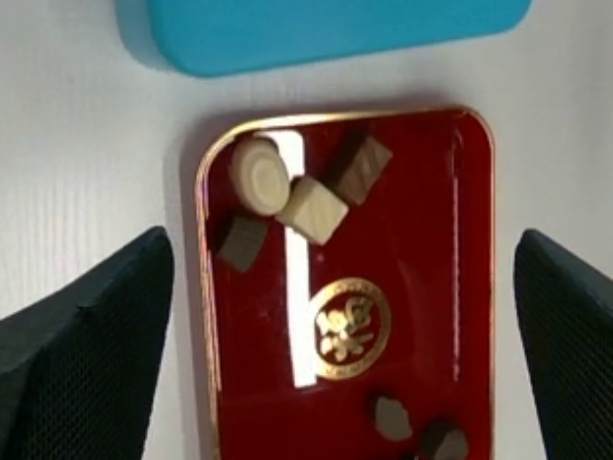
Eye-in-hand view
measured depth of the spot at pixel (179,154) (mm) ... 366
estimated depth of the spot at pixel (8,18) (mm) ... 323
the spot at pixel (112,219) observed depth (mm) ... 360
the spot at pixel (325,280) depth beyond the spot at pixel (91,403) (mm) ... 306
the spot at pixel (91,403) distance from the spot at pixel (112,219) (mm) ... 264
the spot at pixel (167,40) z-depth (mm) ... 288
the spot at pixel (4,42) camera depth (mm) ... 325
